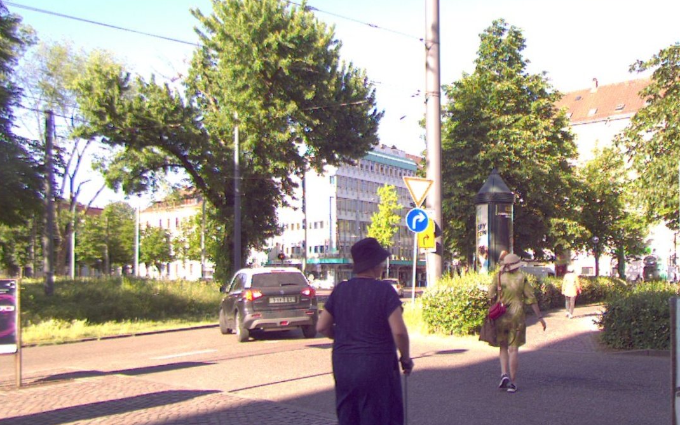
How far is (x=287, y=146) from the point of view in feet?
139

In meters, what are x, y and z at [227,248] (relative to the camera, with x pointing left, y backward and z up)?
(7.42, -42.98, -2.39)

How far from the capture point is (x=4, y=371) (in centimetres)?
901

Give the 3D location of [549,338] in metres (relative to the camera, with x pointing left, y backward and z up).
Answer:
(-4.09, -11.69, -2.36)

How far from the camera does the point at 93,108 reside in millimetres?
36456

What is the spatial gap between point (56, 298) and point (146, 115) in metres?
18.9

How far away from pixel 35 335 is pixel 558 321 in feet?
39.8

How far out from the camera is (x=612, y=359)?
9216 mm

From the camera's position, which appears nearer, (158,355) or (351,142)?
(158,355)

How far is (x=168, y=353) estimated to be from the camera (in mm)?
10925

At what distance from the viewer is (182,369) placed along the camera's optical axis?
29.5ft

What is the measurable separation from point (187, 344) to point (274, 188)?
29933 mm

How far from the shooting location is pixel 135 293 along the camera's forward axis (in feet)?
78.5

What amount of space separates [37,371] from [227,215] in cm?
3129

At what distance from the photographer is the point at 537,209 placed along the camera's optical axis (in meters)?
27.9

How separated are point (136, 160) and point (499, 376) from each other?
3635 centimetres

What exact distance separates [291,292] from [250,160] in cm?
2597

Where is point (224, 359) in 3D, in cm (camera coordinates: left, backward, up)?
(179, -999, -224)

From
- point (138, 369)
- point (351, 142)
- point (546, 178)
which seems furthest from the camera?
point (351, 142)

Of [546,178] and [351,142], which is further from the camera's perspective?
[351,142]

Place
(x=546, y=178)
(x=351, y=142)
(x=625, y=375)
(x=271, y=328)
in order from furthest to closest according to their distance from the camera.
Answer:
(x=351, y=142) > (x=546, y=178) > (x=271, y=328) > (x=625, y=375)

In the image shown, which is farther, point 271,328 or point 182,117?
point 182,117

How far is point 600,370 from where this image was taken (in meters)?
8.33
